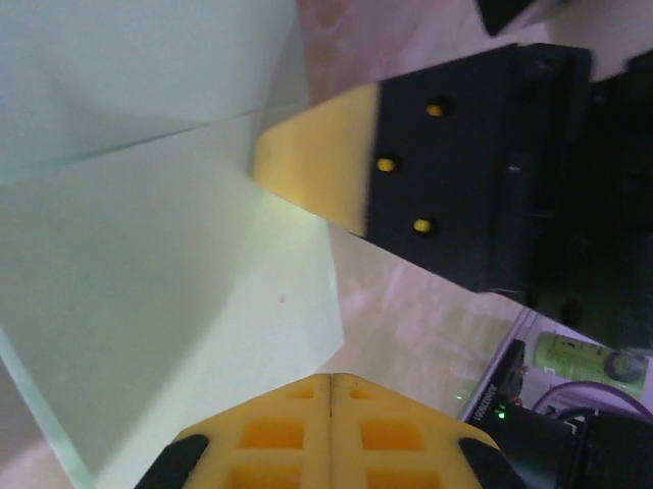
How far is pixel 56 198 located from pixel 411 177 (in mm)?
76

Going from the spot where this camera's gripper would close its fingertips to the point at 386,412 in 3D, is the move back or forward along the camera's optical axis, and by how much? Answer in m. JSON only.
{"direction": "back", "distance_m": 0.024}

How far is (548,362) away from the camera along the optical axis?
19.25 inches

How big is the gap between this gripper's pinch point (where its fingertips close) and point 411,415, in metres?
0.028

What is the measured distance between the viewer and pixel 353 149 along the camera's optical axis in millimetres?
93

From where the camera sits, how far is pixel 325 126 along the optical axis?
3.83 inches

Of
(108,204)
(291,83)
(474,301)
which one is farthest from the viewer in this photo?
(474,301)

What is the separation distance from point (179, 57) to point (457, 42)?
0.540 ft

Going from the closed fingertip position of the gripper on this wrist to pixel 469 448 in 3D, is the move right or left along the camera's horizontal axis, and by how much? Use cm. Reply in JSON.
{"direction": "right", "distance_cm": 2.1}

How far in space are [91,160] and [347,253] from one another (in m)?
0.098

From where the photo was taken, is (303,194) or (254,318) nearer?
(303,194)

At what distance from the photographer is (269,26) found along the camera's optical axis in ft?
0.373

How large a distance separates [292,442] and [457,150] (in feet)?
0.233

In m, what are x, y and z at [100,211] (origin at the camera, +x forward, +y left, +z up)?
(0.087, 0.049, 0.007)

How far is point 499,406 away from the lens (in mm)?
348

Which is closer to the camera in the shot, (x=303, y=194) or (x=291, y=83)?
(x=303, y=194)

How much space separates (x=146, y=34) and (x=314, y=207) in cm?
5.4

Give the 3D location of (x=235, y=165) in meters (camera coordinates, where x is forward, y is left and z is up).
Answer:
(0.112, 0.026, 0.022)

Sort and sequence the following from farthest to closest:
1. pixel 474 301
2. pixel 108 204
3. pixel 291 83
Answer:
1. pixel 474 301
2. pixel 291 83
3. pixel 108 204

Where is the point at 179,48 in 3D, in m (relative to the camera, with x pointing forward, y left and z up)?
(0.094, 0.035, 0.047)

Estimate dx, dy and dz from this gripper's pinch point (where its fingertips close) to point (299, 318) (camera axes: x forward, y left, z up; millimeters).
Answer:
(49, 11, 3)

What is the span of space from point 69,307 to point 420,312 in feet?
0.584

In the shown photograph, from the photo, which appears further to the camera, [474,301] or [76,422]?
[474,301]

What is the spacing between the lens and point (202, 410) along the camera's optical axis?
0.383 feet

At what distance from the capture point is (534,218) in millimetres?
101

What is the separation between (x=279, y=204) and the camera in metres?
0.127

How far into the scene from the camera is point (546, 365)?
0.491 m
